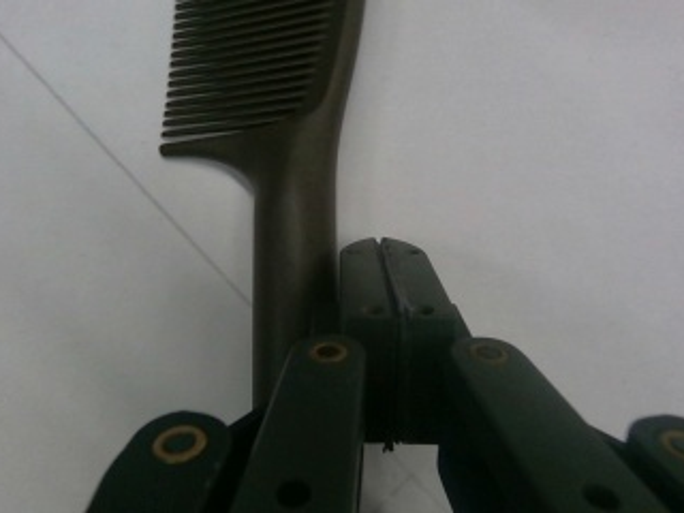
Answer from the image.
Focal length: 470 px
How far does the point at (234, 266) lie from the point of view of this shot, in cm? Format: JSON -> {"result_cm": 11.2}
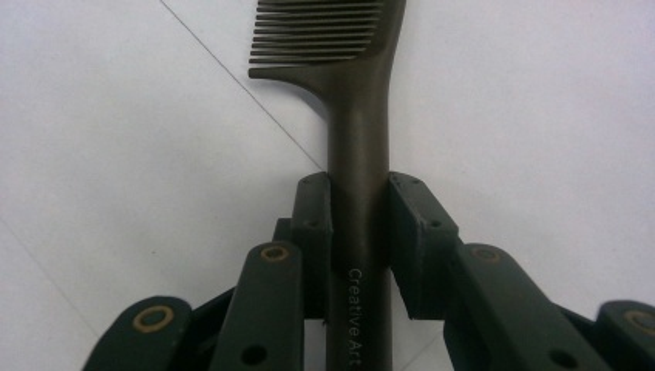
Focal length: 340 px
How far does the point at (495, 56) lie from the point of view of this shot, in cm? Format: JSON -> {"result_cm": 11.4}
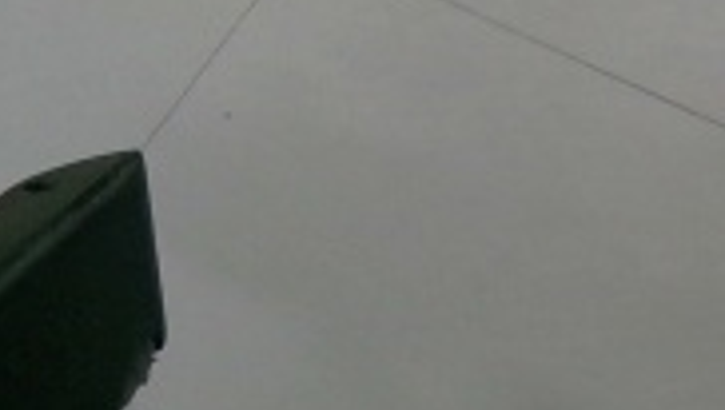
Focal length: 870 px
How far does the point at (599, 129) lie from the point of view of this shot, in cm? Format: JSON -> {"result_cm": 18.2}
